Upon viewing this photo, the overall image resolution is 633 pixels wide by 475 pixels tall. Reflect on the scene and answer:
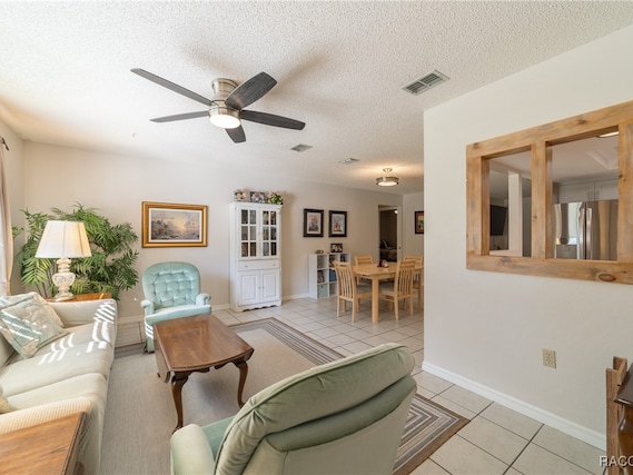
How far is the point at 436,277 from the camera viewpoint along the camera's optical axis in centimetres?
248

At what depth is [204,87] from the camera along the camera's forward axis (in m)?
2.19

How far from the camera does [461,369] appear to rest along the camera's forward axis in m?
2.31

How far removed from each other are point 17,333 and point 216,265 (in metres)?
2.85

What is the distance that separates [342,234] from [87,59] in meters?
5.08

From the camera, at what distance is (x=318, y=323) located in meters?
4.06

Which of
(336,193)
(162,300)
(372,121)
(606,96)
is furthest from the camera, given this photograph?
(336,193)

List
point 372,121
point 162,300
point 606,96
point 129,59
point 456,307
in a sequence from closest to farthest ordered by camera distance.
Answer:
point 606,96, point 129,59, point 456,307, point 372,121, point 162,300

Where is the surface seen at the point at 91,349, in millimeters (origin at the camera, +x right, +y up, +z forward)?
(-1608, -806, 2063)

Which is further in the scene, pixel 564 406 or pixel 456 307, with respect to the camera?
pixel 456 307

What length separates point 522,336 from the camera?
192 cm

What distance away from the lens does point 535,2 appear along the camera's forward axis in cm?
136

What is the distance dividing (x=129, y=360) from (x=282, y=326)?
5.75ft

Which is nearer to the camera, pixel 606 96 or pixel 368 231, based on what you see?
pixel 606 96

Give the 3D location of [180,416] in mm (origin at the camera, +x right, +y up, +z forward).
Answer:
(-864, -1145, 1818)

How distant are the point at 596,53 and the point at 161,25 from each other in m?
2.53

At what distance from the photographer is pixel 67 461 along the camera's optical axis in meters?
0.85

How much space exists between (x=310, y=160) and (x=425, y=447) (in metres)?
3.66

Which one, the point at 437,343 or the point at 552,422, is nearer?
the point at 552,422

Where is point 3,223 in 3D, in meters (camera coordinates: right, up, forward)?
(-2.75, 0.13, 2.56)

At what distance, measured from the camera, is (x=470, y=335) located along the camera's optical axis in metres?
2.23

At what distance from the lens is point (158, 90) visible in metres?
2.24

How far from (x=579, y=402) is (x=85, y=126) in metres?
4.82
